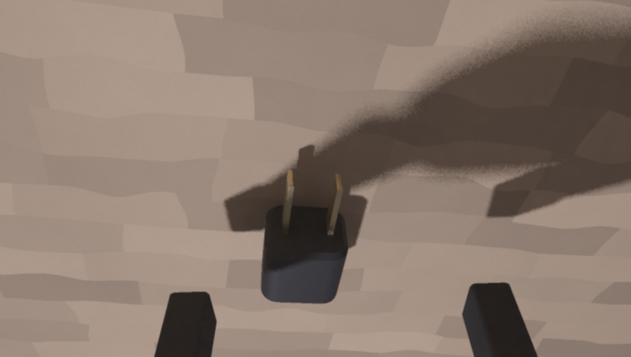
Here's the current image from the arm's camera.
### Report the depth value at the spot at (x=207, y=146). Give it in millimetres. Reply in plain English.
It's 132 mm away.

### Measure how far the plug is from the gripper's fingertips. Give it in millimetres. Reply in plain English.
Roughly 17 mm.

### Left or right: where is the spot at (x=207, y=146) relative to the jaws? Reply in plain English.
Looks like left.

### Could you estimate how far the spot at (x=469, y=210) is from the fingertips of the gripper, in millimetres? Reply in plain English.
About 53 mm straight-line.

### What is the Euclidean distance from the gripper fingertips to the spot at (x=363, y=5), in millimetres? Reply in plain English.
Around 76 mm, I'd say.

